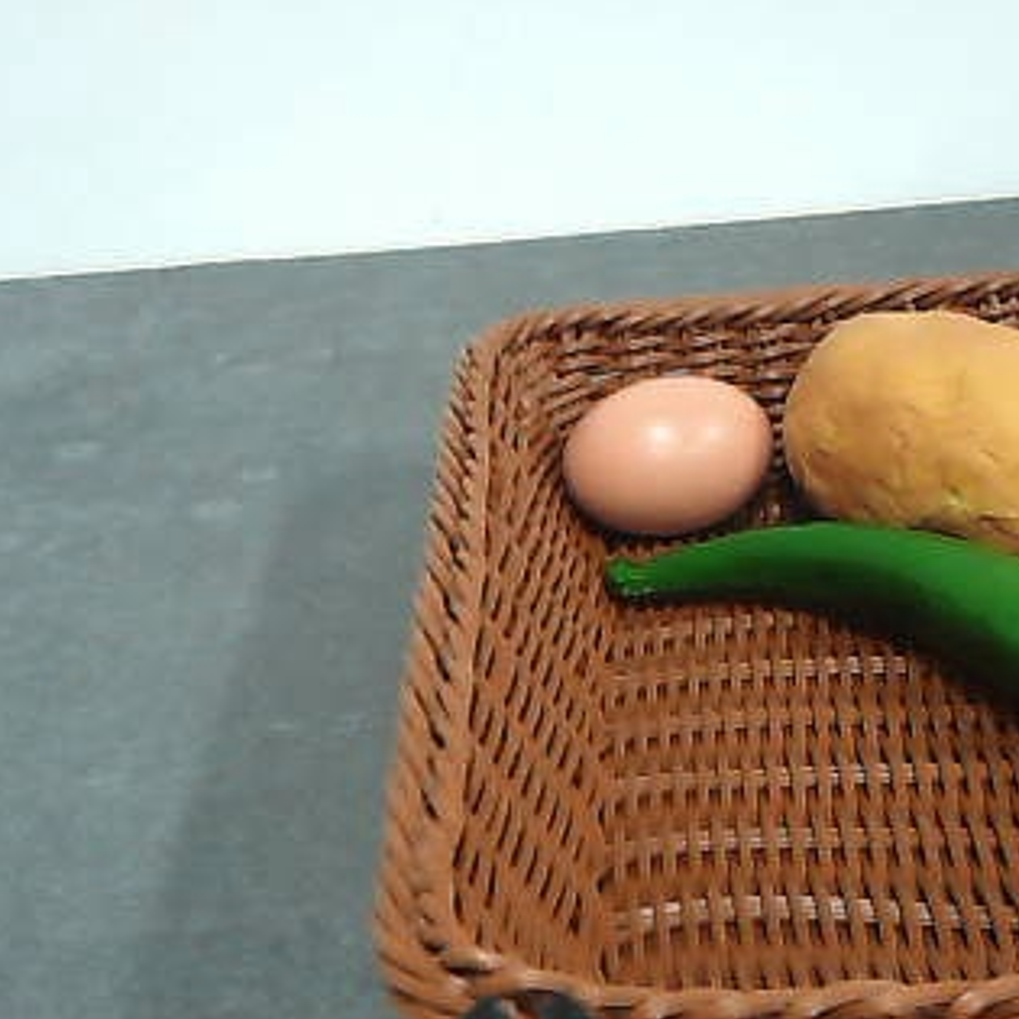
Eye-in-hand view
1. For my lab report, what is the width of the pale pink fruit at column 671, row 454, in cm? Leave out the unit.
5.7
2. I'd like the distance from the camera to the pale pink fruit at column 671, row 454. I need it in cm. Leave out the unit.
39.8
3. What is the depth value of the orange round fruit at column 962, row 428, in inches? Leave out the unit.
14.0
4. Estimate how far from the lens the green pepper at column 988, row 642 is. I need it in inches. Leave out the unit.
12.7
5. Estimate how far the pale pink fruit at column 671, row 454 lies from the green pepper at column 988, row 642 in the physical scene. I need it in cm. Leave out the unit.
11.2
